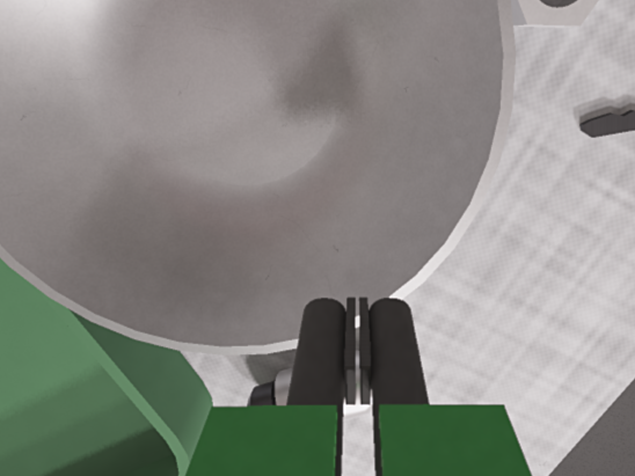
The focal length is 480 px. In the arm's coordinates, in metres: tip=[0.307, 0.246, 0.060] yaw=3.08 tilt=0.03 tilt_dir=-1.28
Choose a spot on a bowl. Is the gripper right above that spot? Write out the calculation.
Bowl: pixel (239, 126)
Spot straight below the gripper: (358, 242)
Gap right in the picture ≈ -0.039 m
Gap up in the picture ≈ 0.034 m
Picture right, in the arm's axes = (cos(yaw), sin(yaw)) = (cos(3.08), sin(3.08)) = (-0.998, 0.062)
Picture up, in the arm's axes = (-sin(yaw), cos(yaw)) = (-0.062, -0.998)
Move = gap right × picture right + gap up × picture up = -0.039 × (-0.998, 0.062) + 0.034 × (-0.062, -0.998) = (0.037, -0.036) m
Goal = tip + move = (0.307, 0.246) + (0.037, -0.036) = (0.344, 0.210) m
Length of the move = √(0.037² + (-0.036)²) = 0.052 m
Lined up (within 0.02 m)? 0.052 ≥ 0.02, so no
